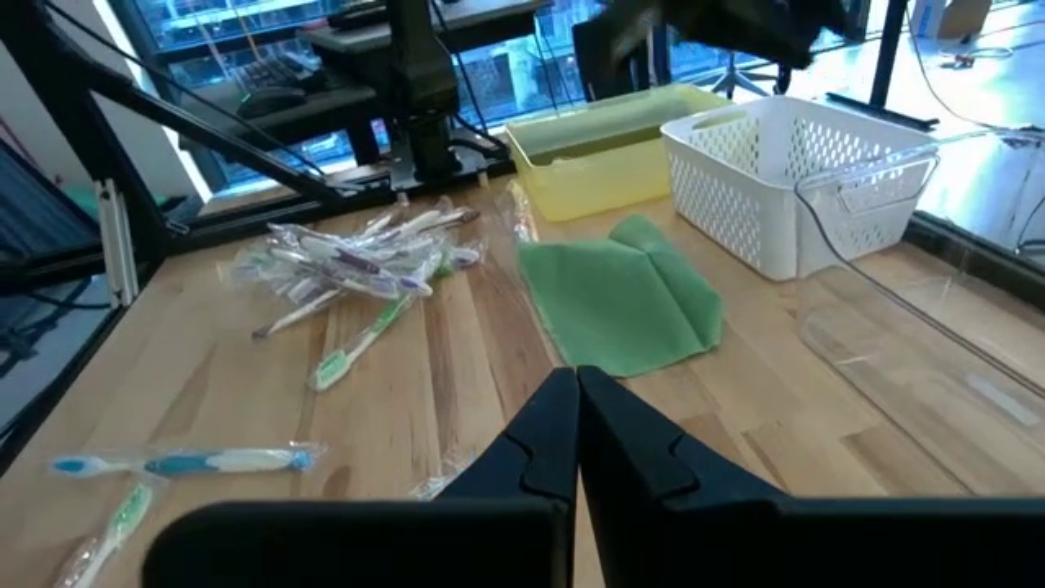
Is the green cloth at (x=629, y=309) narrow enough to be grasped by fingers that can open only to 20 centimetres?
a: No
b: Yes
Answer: b
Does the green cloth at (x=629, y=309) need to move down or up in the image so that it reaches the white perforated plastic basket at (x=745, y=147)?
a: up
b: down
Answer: a
